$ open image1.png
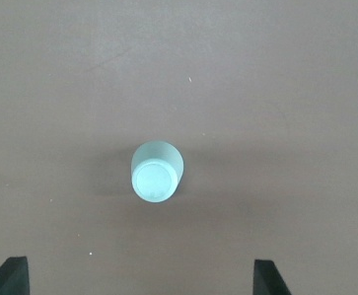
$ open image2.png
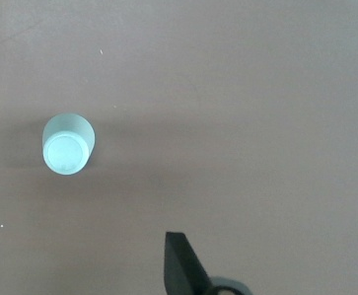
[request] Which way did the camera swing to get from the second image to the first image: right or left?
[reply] left
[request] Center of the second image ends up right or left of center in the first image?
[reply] right
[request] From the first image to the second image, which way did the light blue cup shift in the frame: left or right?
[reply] left
